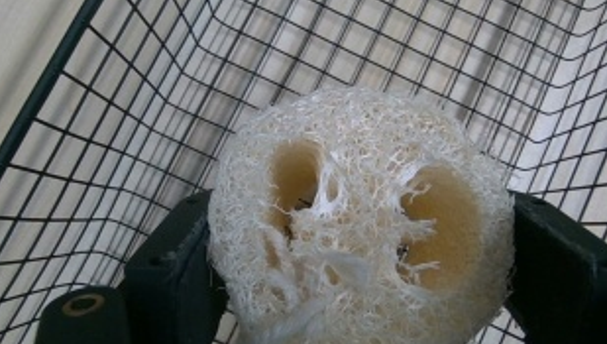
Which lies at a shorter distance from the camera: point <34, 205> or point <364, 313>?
point <364, 313>
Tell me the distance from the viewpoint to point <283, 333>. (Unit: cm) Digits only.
7.2
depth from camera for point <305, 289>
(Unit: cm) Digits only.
7.5
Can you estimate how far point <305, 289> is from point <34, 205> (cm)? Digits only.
14.4
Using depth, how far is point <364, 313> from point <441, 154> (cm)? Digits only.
3.4
